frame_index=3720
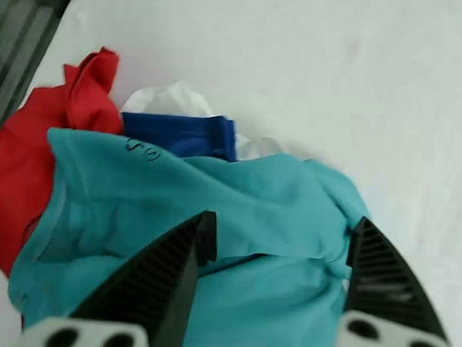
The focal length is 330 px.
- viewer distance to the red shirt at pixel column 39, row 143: 270 millimetres
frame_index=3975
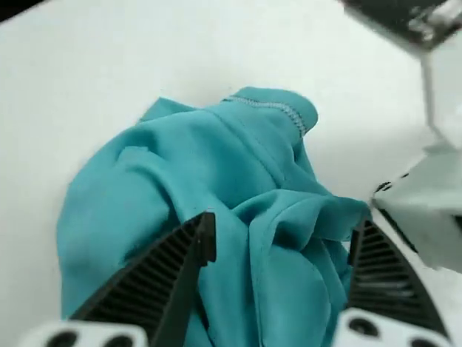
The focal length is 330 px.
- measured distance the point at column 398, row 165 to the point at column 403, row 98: 50 millimetres
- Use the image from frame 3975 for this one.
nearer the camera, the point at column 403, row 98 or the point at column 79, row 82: The point at column 403, row 98
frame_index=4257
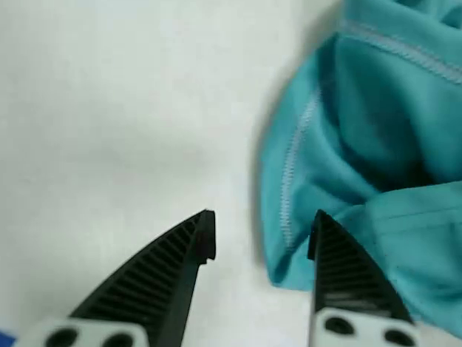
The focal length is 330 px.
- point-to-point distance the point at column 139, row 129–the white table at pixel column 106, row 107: 23 millimetres
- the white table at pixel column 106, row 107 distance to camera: 194 millimetres
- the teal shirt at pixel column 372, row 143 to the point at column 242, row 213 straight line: 80 millimetres
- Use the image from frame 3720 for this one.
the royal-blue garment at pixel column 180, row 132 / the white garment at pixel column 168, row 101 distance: 30 millimetres
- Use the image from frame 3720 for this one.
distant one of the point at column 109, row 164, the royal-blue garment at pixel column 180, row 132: The royal-blue garment at pixel column 180, row 132
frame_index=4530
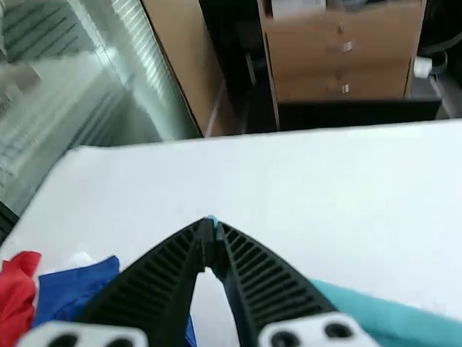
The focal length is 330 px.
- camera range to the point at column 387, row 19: 1191 millimetres
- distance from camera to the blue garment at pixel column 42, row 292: 435 millimetres
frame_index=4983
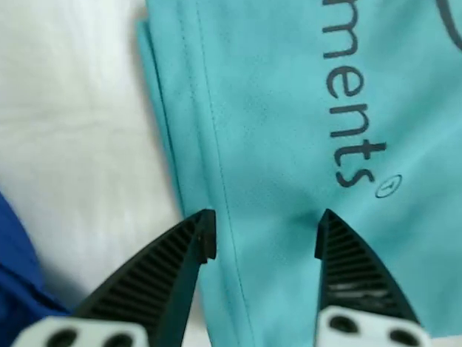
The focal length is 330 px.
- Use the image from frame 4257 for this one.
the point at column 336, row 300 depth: 84 millimetres
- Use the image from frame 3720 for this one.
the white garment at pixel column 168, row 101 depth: 261 millimetres
